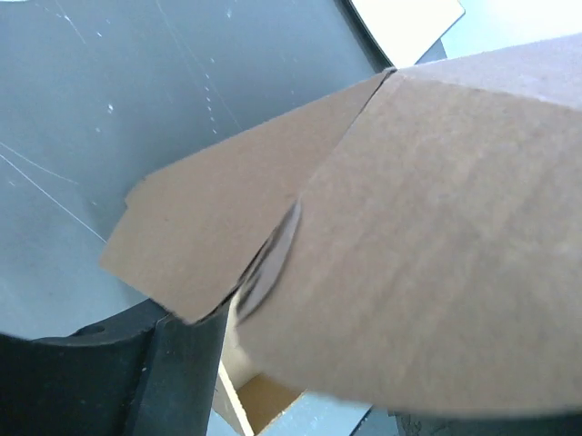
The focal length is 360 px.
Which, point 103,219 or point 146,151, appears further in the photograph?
point 146,151

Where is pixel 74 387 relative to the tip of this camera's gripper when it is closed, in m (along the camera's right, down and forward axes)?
(-0.034, 0.006, -0.097)

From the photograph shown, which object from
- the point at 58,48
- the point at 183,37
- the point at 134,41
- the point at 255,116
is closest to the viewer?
the point at 58,48

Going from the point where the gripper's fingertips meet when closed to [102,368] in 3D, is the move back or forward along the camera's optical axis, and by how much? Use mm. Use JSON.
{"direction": "back", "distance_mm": 95}

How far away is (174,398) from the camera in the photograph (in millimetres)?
84

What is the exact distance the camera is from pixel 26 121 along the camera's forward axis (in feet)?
0.748

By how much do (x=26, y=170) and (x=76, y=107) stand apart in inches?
2.12

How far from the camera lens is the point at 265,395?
27.3cm

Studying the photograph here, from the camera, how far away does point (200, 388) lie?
4.14 inches

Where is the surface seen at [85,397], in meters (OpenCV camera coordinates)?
(-0.033, 0.028, 0.055)

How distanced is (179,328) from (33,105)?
0.227 metres

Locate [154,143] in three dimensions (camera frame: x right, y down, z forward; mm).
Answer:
(-109, -58, 273)

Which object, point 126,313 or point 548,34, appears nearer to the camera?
point 126,313

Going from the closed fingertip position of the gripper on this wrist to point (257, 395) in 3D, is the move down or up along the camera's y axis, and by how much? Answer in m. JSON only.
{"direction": "down", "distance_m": 0.120}

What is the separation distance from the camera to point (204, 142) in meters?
0.297

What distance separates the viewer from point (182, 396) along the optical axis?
8.9cm

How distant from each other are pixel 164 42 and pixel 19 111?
11.7 centimetres

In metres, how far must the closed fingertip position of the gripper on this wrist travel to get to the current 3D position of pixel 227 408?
0.145

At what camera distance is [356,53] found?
16.20 inches

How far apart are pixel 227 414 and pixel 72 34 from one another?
28.7 cm

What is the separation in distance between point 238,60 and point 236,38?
2.0cm

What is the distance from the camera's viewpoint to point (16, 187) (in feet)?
0.729

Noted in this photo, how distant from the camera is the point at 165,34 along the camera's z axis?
0.284 metres

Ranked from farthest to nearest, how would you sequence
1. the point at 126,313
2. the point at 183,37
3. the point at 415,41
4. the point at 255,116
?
the point at 415,41 > the point at 255,116 > the point at 183,37 > the point at 126,313

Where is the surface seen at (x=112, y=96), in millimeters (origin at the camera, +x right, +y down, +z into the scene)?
(-135, -90, 258)

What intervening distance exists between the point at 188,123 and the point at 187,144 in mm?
18

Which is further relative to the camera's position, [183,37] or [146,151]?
[183,37]
